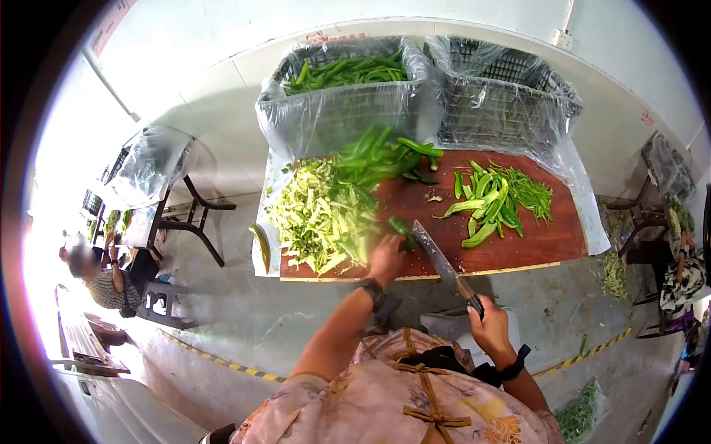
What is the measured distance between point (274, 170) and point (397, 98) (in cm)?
48.1

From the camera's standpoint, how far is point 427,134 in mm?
694

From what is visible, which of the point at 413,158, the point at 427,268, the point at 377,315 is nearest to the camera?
the point at 377,315

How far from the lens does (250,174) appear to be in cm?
132.1

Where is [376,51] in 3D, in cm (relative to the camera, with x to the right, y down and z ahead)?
(0.1, -66.7, 62.6)

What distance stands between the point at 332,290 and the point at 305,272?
0.745m

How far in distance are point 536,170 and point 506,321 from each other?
1.944ft

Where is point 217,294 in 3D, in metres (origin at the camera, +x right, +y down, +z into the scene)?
(-1.115, 0.422, 1.287)

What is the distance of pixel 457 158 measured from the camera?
0.673m

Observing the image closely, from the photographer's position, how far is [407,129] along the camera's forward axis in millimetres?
605

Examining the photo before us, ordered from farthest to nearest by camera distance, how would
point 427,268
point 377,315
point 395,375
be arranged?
point 427,268, point 377,315, point 395,375

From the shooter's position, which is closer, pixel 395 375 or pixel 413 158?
pixel 395 375

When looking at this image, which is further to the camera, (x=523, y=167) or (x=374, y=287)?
(x=523, y=167)

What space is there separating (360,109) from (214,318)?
1595 mm

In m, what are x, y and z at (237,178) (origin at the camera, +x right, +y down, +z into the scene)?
(-0.955, -0.392, 1.324)

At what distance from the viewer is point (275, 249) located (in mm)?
613

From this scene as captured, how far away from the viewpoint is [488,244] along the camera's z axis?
56.9 cm

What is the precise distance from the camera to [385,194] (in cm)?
64.2

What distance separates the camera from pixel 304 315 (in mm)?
1249

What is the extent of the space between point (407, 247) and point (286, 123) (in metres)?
0.454

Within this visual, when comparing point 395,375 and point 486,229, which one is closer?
point 395,375

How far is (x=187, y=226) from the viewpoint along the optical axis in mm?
1081

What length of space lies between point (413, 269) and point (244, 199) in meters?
1.548
